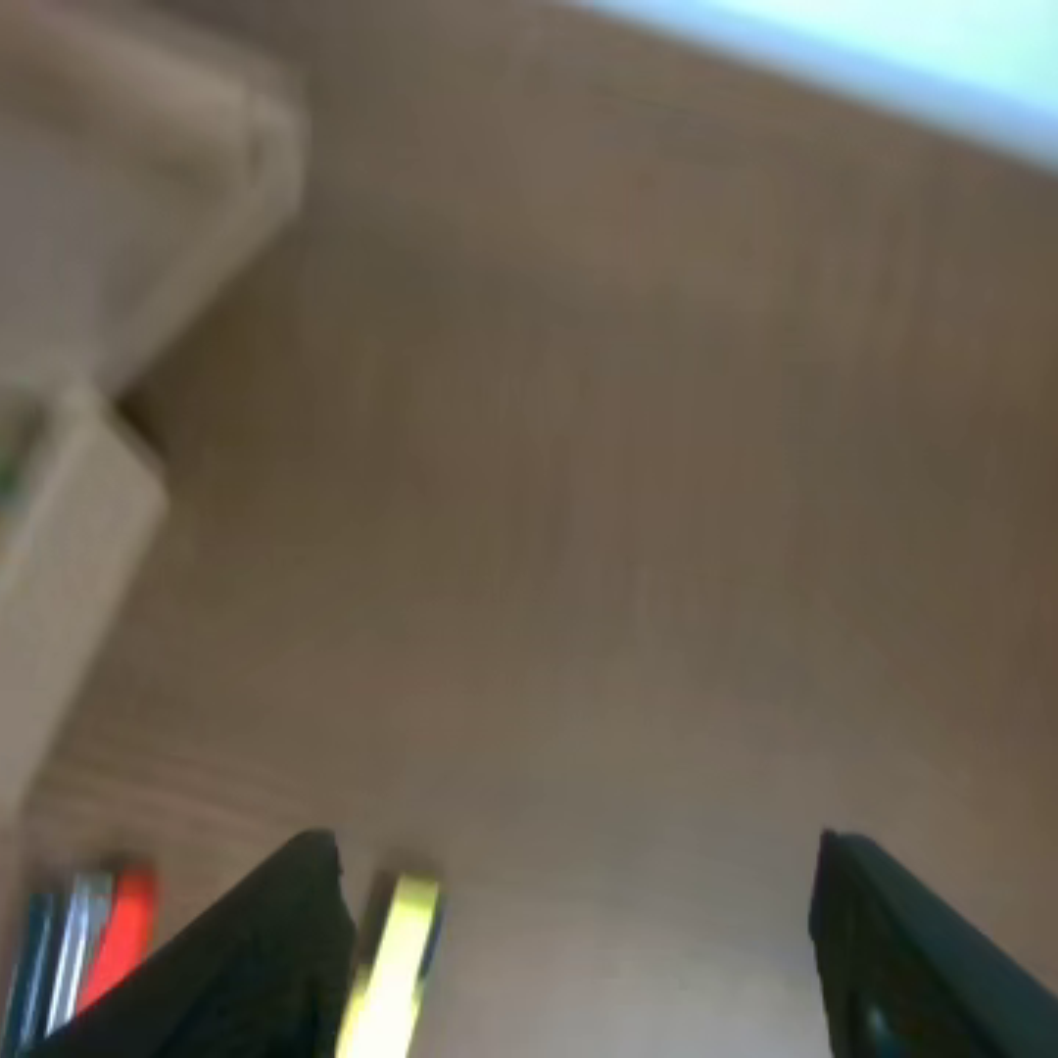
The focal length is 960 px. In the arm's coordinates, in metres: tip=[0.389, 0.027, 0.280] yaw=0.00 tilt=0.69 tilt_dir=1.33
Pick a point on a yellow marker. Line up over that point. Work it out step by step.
Yellow marker: pixel (389, 983)
Going straight down, the gripper lands at: (445, 783)
Gap right in the image ≈ -0.018 m
Gap up in the image ≈ -0.070 m
Image right, in the arm's axes = (cos(yaw), sin(yaw)) = (cos(0.00), sin(0.00)) = (1.000, 0.000)
Image up, in the arm's axes = (-sin(yaw), cos(yaw)) = (0.000, 1.000)
Move = gap right × image right + gap up × image up = -0.018 × (1.000, 0.000) + (-0.070) × (0.000, 1.000) = (-0.018, -0.070) m
New position = tip + move = (0.389, 0.027) + (-0.018, -0.070) = (0.371, -0.043) m
Length of the move = √((-0.018)² + (-0.070)²) = 0.072 m
Already lined up (within 0.02 m)? 0.072 ≥ 0.02, so no
